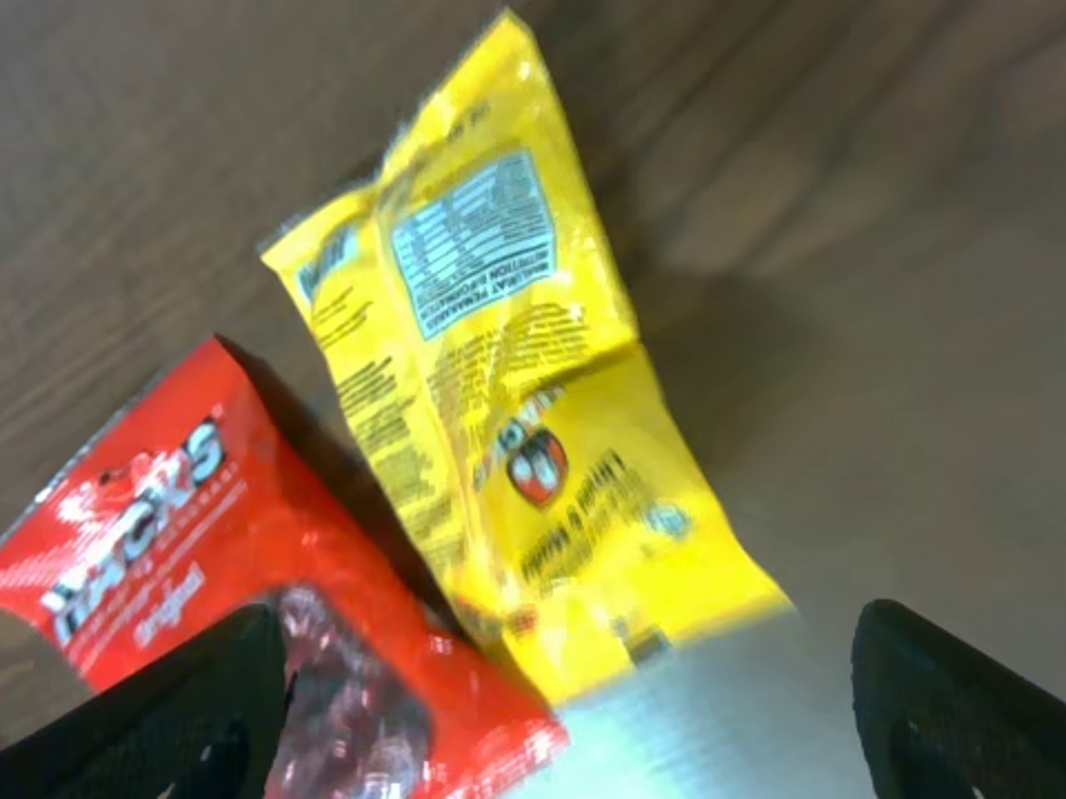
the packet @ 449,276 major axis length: 15.4 centimeters.
